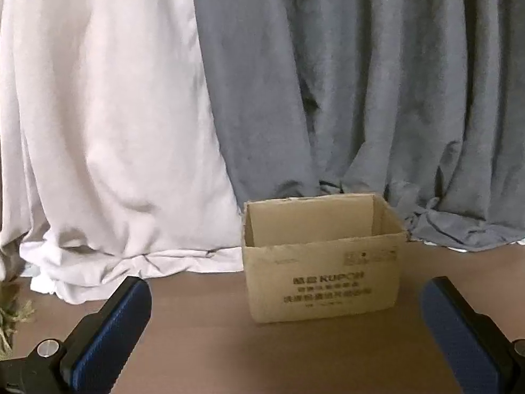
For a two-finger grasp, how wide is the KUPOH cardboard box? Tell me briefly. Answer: Somewhere near 21.8 centimetres.
